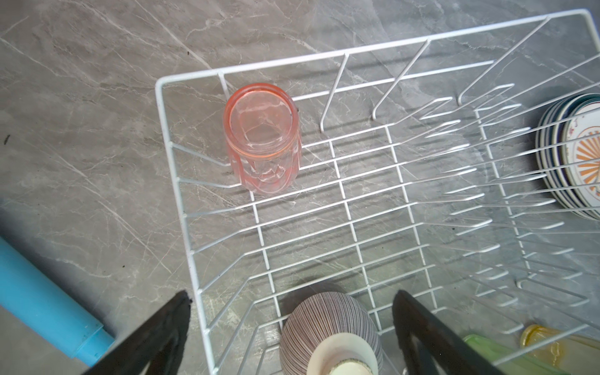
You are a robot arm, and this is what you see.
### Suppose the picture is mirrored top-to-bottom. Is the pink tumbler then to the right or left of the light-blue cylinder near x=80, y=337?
right

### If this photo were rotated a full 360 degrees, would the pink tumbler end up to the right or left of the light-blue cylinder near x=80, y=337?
right

